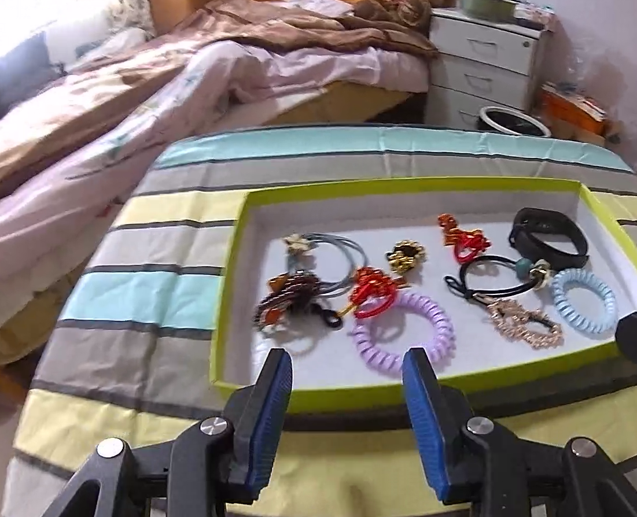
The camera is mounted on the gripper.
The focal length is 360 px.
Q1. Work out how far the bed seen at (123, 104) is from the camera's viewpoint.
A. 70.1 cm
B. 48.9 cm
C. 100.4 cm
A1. A

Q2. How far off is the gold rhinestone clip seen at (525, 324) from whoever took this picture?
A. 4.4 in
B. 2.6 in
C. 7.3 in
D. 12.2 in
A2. C

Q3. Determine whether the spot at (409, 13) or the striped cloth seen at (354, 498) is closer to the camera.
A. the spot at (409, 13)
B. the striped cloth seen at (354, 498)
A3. B

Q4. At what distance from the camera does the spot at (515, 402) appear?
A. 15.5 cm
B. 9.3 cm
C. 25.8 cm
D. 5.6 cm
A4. A

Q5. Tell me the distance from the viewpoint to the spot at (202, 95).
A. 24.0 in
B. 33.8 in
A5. A

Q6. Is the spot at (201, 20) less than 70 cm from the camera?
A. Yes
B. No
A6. B

